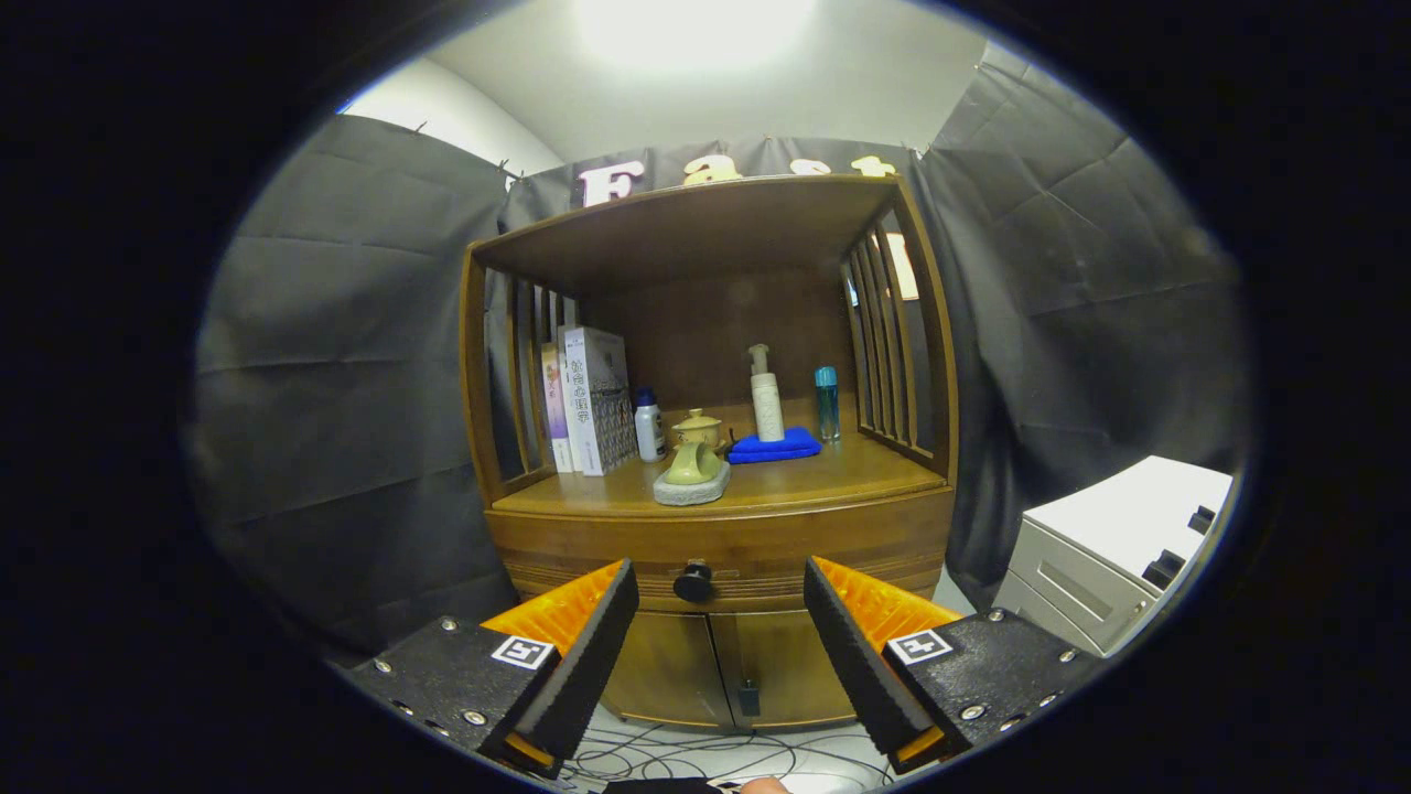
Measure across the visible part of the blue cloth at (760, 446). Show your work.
Actual size: about 12.9 cm
Endpoints: (731, 451), (814, 439)
Size in the image = sqrt((814 - 731)^2 + (451 - 439)^2) = 84 px
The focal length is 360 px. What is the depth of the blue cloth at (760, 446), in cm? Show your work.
Depth = focal length * actual size / size in the image = 360 * 12.9 / 84 = 55.3 cm
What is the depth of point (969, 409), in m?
1.009
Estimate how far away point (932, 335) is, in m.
0.311
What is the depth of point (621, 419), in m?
0.621
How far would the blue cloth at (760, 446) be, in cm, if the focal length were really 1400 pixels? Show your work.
Depth = focal length * actual size / size in the image = 1400 * 12.9 / 84 = 215.0 cm
